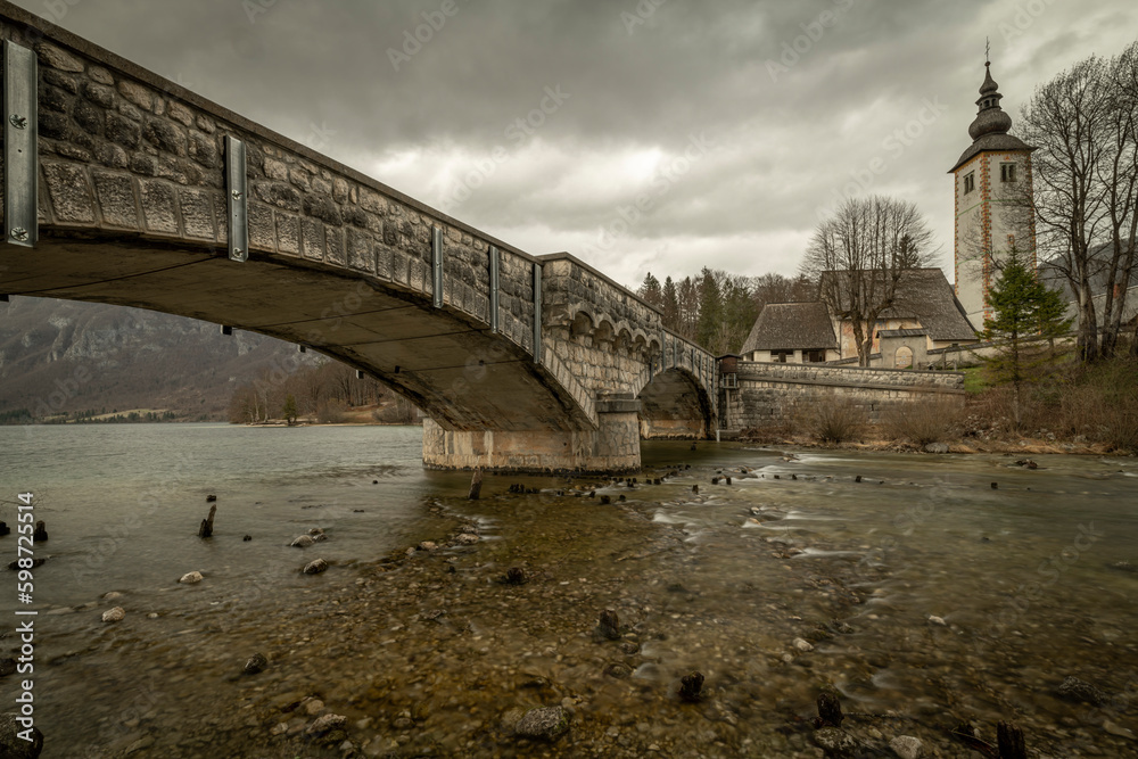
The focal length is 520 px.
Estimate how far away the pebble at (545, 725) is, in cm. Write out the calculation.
Edge pixels: (515, 724), (569, 724)
Real span ≈ 23.7 cm
Apparent span = 569 - 515 = 54 px
Depth = focal length * real span / apparent span = 520 * 23.7 / 54 = 228.2 cm
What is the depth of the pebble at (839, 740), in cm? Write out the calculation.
Edge pixels: (813, 737), (860, 746)
Real span ≈ 19.9 cm
Apparent span = sqrt((860 - 813)^2 + (746 - 737)^2) = 48 px
Depth = focal length * real span / apparent span = 520 * 19.9 / 48 = 215.6 cm
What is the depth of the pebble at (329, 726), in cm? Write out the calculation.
Edge pixels: (306, 731), (346, 717)
Real span ≈ 18.7 cm
Apparent span = sqrt((346 - 306)^2 + (731 - 717)^2) = 42 px
Depth = focal length * real span / apparent span = 520 * 18.7 / 42 = 231.5 cm
